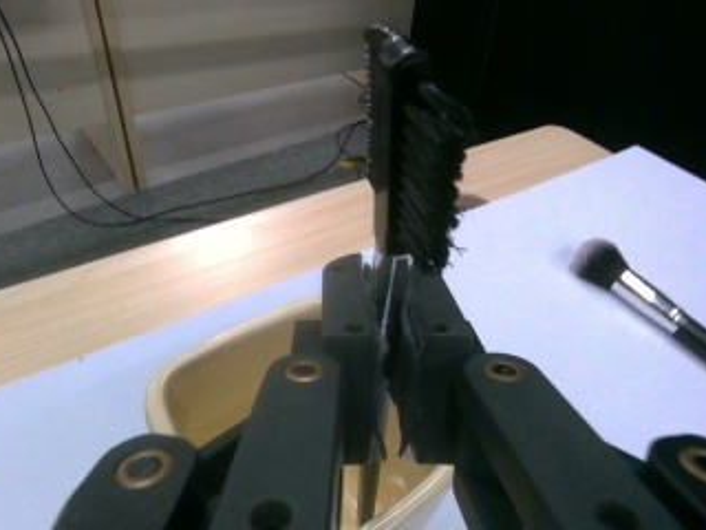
Comparing the spot at (137, 184) with the beige cup located at (186, 383), the object at greater depth is the spot at (137, 184).
The depth of the spot at (23, 29) is 100 centimeters.
The camera is separated from the spot at (245, 294) by 35 centimeters.
Of the spot at (508, 85) and the spot at (645, 153), the more distant from the viewpoint is the spot at (508, 85).
In the real scene, the spot at (184, 336) and the beige cup located at (186, 383) are separated by 14 centimeters, point to point.
The spot at (627, 62) sits 102 centimeters from the camera.
In this image, the depth of the spot at (184, 336) is roughly 29 centimeters.
